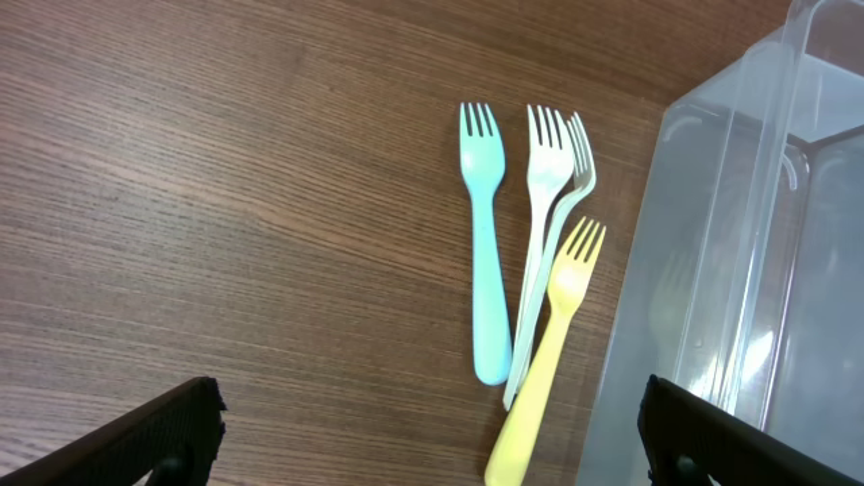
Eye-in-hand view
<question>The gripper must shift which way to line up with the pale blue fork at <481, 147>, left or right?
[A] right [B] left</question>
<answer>A</answer>
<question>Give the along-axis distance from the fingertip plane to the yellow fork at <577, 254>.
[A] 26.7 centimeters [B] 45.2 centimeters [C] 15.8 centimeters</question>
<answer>C</answer>
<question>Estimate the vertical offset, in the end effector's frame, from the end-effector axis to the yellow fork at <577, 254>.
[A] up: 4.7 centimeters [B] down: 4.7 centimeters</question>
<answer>B</answer>
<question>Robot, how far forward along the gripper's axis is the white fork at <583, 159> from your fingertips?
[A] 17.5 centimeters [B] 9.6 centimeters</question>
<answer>A</answer>
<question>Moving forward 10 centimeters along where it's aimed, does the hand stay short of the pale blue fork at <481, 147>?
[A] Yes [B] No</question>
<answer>A</answer>
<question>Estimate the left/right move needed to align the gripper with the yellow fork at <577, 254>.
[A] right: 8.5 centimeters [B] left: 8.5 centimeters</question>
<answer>A</answer>
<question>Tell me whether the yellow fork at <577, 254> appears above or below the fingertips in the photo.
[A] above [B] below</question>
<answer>A</answer>
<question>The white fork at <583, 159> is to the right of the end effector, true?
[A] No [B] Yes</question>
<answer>B</answer>
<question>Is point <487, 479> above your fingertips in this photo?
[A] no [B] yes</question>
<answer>A</answer>
